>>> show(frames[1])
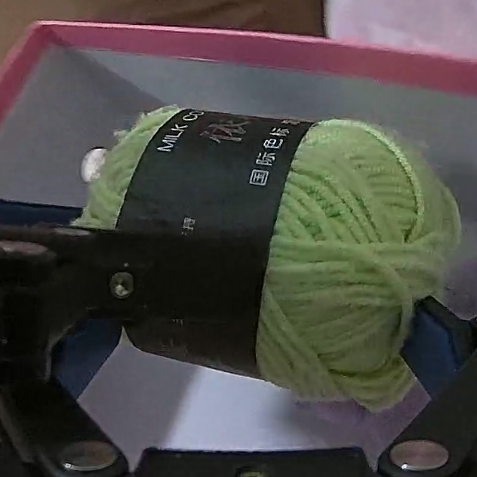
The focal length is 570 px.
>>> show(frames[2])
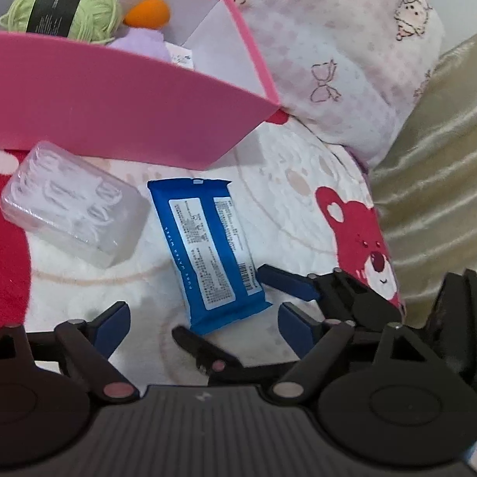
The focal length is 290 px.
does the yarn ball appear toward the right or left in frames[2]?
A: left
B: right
A: left

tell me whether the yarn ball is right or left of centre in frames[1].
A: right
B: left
A: right

